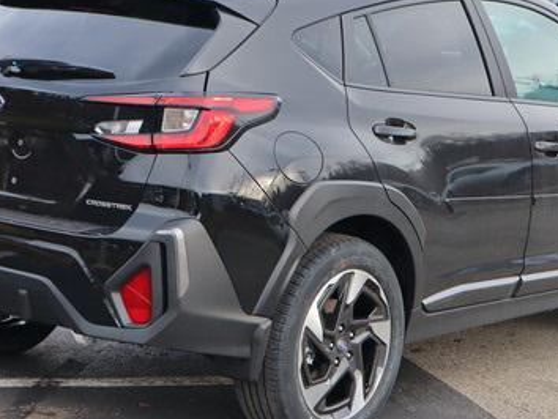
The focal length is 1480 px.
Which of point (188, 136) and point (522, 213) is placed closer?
point (188, 136)

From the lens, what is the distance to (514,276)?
5.95 meters

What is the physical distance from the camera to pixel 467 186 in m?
5.59

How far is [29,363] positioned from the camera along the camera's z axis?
6027mm

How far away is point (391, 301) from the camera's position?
5275 mm

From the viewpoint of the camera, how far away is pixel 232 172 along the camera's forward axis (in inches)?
185

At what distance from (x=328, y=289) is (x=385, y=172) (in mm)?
489

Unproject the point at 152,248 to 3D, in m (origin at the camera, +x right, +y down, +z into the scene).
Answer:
(-0.40, 0.12, 4.62)

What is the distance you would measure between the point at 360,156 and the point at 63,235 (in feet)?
3.52

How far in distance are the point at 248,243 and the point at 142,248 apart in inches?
14.0

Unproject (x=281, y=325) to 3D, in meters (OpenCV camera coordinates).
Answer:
(0.01, 0.38, 4.86)

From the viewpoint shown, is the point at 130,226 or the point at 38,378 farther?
the point at 38,378

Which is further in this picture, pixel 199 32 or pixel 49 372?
pixel 49 372

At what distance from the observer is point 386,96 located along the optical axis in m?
5.33

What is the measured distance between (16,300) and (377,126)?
1.40m

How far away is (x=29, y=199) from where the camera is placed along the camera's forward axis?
4.89 m

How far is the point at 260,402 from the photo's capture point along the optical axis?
4.93 m

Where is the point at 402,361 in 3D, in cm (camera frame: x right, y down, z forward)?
(54, 66, 641)

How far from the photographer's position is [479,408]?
5.79m

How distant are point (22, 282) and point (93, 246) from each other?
0.28 meters

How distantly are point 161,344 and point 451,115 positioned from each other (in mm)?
1547
